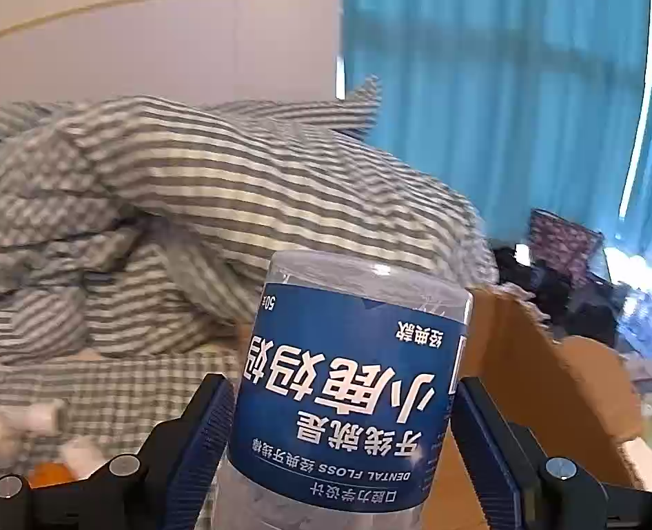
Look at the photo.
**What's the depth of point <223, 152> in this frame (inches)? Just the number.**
15

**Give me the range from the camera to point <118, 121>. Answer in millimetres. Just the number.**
403

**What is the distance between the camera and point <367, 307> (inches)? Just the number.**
4

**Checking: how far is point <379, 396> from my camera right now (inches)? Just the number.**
3

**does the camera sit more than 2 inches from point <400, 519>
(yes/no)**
Yes

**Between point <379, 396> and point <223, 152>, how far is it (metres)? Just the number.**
0.35

